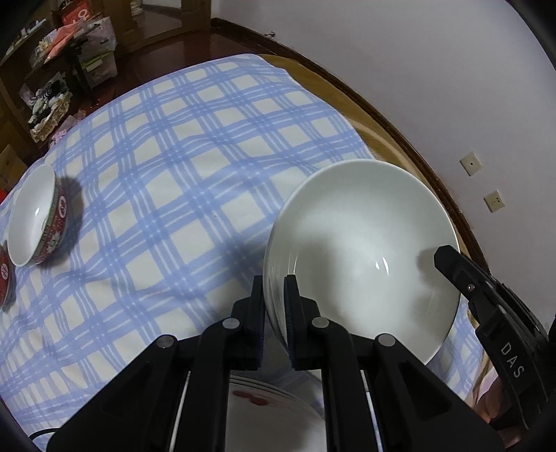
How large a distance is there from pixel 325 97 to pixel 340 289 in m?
0.28

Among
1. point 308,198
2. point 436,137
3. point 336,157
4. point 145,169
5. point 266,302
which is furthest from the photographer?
point 436,137

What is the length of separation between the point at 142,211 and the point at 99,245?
0.190 ft

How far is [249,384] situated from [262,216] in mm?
131

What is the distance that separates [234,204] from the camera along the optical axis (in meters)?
0.18

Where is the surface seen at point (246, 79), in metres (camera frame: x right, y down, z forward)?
(-0.040, -0.203, 0.244)

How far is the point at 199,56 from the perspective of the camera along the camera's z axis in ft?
3.23

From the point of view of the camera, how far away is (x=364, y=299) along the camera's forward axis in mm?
145

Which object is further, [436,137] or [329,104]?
[436,137]

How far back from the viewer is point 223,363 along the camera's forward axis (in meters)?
0.06

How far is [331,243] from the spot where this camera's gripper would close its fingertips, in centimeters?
4.8

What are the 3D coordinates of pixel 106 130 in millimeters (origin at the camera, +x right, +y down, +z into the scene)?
(-212, -122, 188)

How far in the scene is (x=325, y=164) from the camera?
0.702 ft

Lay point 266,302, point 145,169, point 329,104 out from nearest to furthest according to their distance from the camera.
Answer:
1. point 266,302
2. point 145,169
3. point 329,104

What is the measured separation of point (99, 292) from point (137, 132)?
6.88 inches

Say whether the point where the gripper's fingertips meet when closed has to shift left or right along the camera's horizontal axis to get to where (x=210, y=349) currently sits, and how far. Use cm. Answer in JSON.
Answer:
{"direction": "left", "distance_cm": 2.1}

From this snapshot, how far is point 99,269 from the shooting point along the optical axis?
144mm

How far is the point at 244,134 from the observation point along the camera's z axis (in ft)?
0.69

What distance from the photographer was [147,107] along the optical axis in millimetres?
206

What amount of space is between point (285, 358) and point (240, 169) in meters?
0.16

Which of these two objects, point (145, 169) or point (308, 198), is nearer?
point (308, 198)

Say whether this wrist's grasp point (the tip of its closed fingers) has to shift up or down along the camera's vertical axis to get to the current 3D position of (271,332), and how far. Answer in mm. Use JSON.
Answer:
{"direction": "down", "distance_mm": 47}

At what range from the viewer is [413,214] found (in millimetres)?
132

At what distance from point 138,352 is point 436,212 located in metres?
0.25

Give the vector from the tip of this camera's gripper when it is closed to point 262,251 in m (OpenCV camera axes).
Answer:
(-0.010, -0.014, 0.044)

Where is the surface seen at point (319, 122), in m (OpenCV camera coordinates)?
(0.055, -0.129, 0.241)
